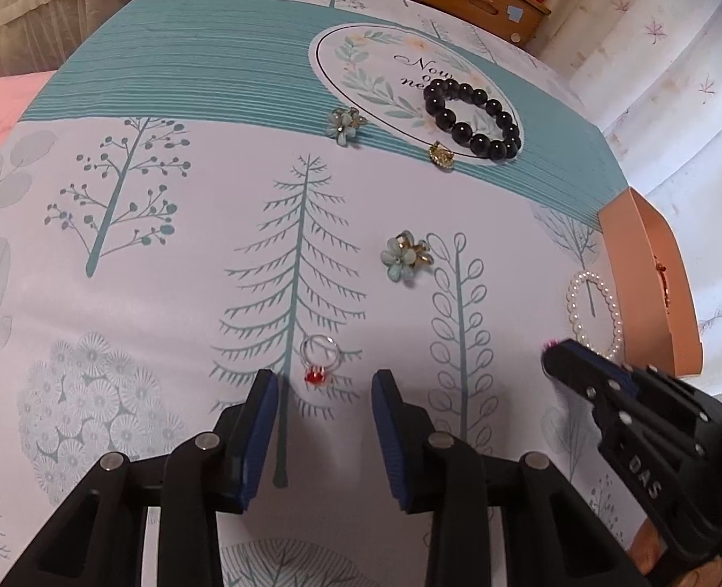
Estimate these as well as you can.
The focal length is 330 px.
Is the spot at <574, 265> nearer the camera than the spot at <301, 158>, or is it the reverse? Return JSON.
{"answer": "spot at <301, 158>"}
Is the spot at <333, 23> nearer the camera than the spot at <101, 76>, or is it the reverse? Return JSON.
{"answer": "spot at <101, 76>"}
Is the spot at <106, 412> nearer the camera than the spot at <585, 375>, or is it the reverse? Return JSON.
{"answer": "spot at <106, 412>"}
Estimate the distance between the camera and the spot at <112, 266>. (in millimeters) Return JSON.
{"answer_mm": 118}
How long would a straight line from the spot at <301, 158> to the spot at <101, 76> be in millimeters? Return JSON.
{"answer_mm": 186}
Let me check the distance from the spot at <106, 412> to the spot at <112, 266>. (in millimeters) Return JSON.
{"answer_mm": 66}
how far between the spot at <585, 375> and the spot at <333, 23>
(in millimeters) Return JSON.
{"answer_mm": 346}
